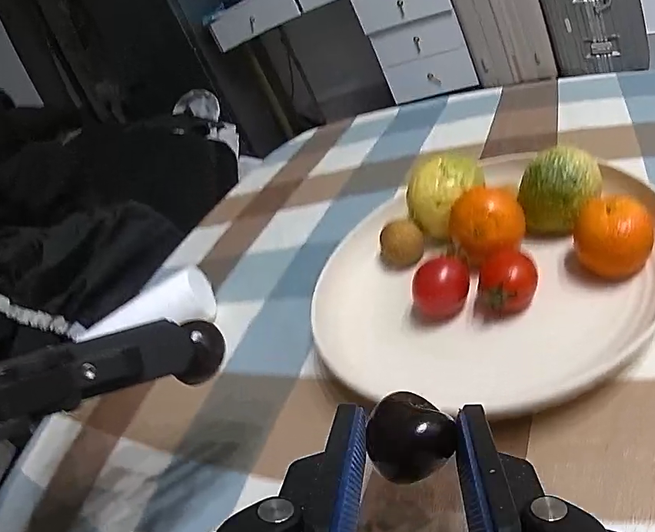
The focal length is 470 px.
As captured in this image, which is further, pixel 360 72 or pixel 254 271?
pixel 360 72

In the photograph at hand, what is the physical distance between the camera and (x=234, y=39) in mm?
1836

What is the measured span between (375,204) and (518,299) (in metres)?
0.193

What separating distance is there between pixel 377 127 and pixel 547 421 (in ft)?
1.441

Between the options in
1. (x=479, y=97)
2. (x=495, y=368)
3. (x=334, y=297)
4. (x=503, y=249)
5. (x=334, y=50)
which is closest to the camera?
(x=495, y=368)

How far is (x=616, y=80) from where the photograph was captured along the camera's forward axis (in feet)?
1.291

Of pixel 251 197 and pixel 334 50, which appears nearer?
pixel 251 197

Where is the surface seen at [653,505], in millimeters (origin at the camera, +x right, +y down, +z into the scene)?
(108, 81, 116)

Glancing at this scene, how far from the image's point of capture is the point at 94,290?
0.647m

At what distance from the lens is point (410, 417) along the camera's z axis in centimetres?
11.3

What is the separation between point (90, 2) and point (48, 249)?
1983mm

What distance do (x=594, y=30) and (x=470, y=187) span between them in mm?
1507

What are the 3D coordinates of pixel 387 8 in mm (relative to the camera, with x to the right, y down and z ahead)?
(185, -962, 1557)

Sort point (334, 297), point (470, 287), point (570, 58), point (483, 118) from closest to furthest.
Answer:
point (470, 287)
point (334, 297)
point (483, 118)
point (570, 58)

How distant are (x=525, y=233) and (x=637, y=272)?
6.3cm

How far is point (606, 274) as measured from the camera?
0.641ft

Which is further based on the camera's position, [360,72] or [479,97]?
[360,72]

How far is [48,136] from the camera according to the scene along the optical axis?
753 millimetres

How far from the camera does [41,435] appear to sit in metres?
0.351

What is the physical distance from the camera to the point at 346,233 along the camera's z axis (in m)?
0.364

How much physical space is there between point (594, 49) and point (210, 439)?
5.518ft

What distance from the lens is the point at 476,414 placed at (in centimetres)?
10.6

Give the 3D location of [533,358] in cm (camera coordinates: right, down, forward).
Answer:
(8.9, 4.0, 19.0)
